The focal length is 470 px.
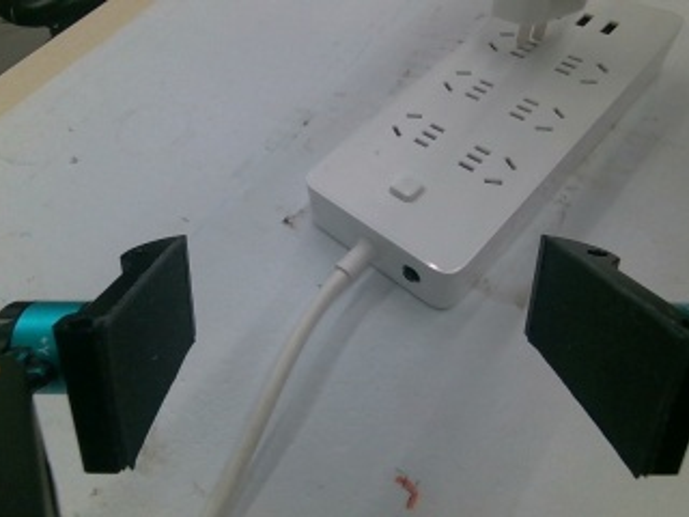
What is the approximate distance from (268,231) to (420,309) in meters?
0.09

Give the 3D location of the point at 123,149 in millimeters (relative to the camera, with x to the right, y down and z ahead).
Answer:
(-140, -69, 289)

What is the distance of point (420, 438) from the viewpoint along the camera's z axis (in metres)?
0.18

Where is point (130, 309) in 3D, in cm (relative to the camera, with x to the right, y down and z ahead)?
(-3.5, 0.8, 7.5)

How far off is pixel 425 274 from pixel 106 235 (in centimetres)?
17.5

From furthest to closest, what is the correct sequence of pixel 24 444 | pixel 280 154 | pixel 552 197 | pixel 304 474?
pixel 280 154, pixel 552 197, pixel 304 474, pixel 24 444

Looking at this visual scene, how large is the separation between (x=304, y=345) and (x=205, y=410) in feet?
0.16

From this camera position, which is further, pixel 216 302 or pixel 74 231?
pixel 74 231

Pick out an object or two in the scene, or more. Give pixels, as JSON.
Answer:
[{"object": "charger", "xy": [537, 11]}]

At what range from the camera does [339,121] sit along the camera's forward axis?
11.16 inches

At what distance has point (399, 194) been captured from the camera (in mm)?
207

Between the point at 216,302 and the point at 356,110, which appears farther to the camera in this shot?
the point at 356,110

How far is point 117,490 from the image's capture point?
6.95 inches

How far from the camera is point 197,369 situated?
0.20 metres

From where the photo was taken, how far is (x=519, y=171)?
211 mm

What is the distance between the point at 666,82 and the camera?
0.910 ft

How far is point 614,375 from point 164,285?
83 mm

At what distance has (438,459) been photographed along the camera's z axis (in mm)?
175
